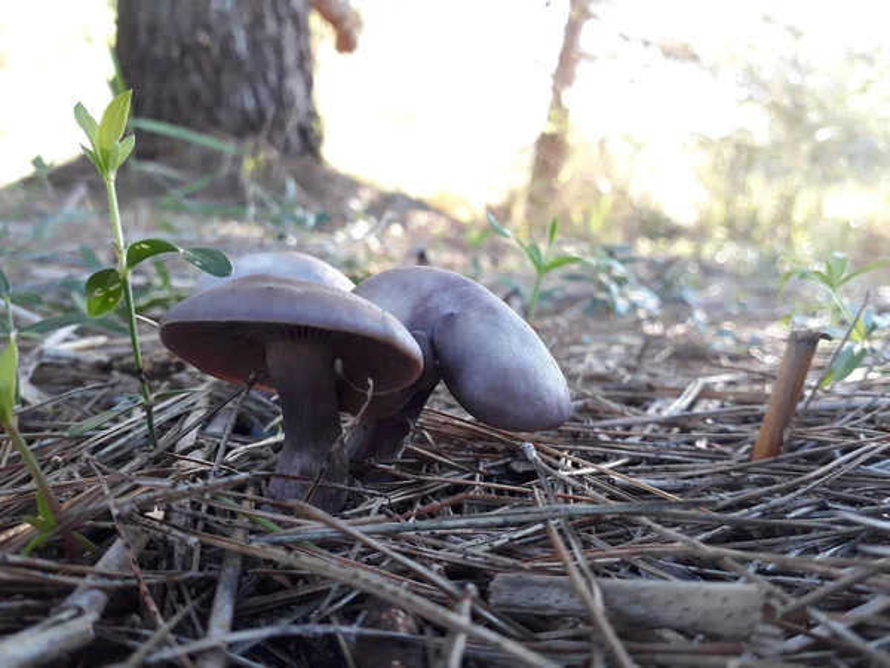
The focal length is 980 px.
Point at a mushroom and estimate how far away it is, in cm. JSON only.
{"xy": [294, 361], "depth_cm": 27.6}
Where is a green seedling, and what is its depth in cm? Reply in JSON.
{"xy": [137, 251], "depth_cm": 26.1}
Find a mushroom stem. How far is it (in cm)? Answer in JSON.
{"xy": [307, 423], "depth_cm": 28.0}
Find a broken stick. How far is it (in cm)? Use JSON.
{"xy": [640, 603], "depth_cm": 22.0}
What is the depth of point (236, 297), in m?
0.237
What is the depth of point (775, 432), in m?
0.305
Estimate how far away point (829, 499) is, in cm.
27.8
